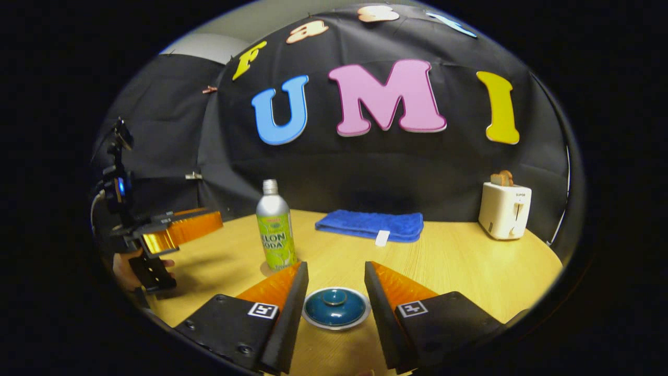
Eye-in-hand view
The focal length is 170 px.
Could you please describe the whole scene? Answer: A light wooden table stands in front of a black cloth backdrop decorated with large colourful letters. On the table are a bottle with a green label, a folded blue towel, a white toaster and a round teal object with a pale rim. Two gripper fingers with orange parts extend into the foreground, and another device with an orange part is visible at the left.
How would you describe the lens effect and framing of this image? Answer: The image has a strong fisheye distortion, with black areas surrounding the curved view.
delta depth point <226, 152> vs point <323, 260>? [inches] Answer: 22.3
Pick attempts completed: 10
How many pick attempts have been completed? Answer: A total of 10 pick attempts have been completed.
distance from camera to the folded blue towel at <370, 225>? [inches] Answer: 19.9
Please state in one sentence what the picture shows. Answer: The picture shows a gripper above a wooden table that holds a bottle, a folded blue towel, a round teal object and a white toaster, with colourful letters on a black backdrop.
